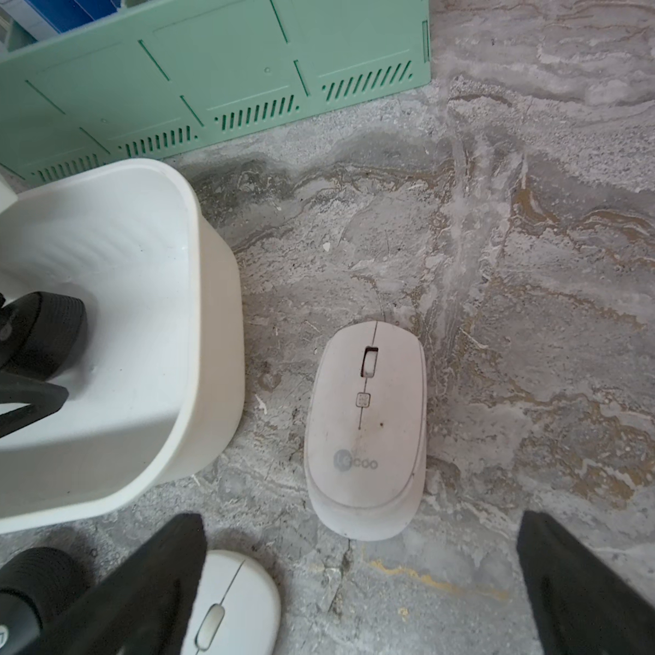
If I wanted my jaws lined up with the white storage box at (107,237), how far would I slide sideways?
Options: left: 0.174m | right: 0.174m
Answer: left: 0.174m
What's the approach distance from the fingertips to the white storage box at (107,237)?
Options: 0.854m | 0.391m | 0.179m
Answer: 0.179m
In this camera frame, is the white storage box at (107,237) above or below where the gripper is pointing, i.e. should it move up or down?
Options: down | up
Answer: up
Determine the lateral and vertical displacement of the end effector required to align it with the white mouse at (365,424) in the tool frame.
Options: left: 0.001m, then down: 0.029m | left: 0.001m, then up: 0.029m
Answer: left: 0.001m, then down: 0.029m
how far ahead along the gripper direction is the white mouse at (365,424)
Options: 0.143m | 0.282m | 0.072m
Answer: 0.072m
